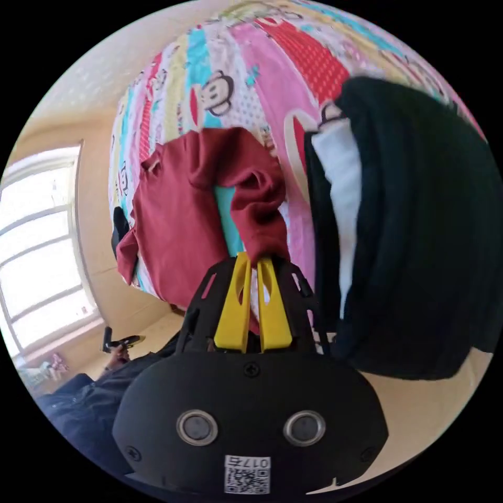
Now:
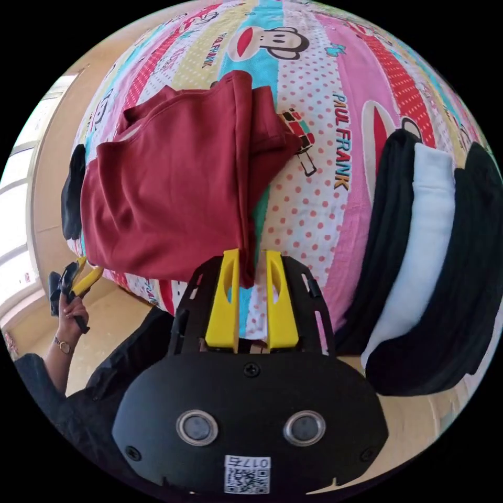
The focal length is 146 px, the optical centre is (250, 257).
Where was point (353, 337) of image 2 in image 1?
[331, 309]
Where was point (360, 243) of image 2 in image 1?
[309, 233]
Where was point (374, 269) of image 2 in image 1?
[320, 249]
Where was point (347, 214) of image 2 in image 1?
[291, 216]
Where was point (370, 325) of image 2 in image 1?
[340, 296]
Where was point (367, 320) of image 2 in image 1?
[334, 292]
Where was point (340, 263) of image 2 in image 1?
[299, 252]
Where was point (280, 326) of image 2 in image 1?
moved
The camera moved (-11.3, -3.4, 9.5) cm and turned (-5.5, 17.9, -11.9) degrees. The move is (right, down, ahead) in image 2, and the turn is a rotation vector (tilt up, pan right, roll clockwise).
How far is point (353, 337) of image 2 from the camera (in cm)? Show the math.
Match in image 1: (331, 309)
Lens distortion: too large to triangulate
Estimated depth ≈ 17.3 cm
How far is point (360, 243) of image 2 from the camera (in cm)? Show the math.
Match in image 1: (309, 233)
Lens distortion: too large to triangulate
Estimated depth ≈ 16.3 cm
